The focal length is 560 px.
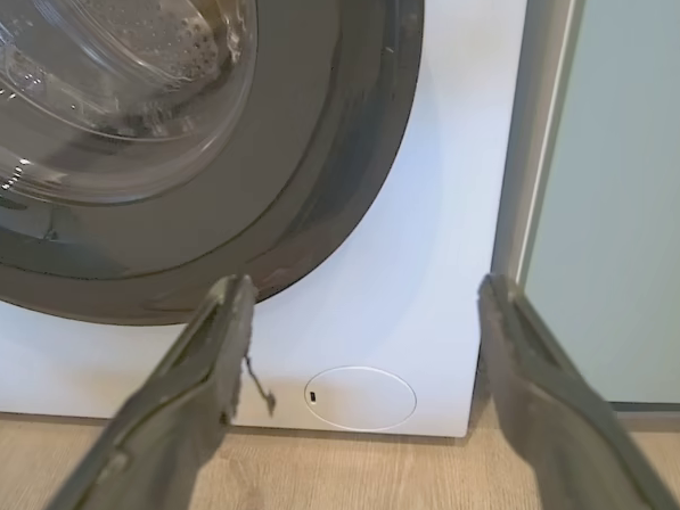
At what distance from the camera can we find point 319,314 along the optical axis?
0.50m

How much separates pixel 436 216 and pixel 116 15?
0.26 metres

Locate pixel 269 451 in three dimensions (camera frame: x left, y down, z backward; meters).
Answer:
(0.078, 0.214, -0.643)

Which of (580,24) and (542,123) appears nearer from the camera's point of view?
(580,24)

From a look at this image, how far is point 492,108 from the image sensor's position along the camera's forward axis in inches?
14.12

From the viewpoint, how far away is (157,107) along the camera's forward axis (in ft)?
1.32

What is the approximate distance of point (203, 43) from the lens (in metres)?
0.37

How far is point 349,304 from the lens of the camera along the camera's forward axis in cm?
48.5

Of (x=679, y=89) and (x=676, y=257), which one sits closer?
(x=679, y=89)

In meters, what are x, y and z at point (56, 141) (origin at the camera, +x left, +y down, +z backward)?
(0.217, -0.087, -0.427)

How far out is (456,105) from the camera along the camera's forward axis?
0.36m

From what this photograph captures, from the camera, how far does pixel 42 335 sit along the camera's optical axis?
0.56 meters

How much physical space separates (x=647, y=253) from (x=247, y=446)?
459 mm

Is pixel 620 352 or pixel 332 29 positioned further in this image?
pixel 620 352

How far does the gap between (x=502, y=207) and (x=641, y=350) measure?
0.22 meters

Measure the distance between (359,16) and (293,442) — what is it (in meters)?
0.49

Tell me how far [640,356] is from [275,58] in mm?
432

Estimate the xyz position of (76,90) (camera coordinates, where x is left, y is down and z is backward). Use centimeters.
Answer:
(19.2, -12.0, -40.2)

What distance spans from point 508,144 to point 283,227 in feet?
0.56

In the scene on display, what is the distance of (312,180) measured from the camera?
363mm

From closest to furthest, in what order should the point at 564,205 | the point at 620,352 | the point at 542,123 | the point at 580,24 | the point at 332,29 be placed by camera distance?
1. the point at 332,29
2. the point at 580,24
3. the point at 542,123
4. the point at 564,205
5. the point at 620,352

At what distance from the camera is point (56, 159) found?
1.418 ft

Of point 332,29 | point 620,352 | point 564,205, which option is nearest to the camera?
point 332,29
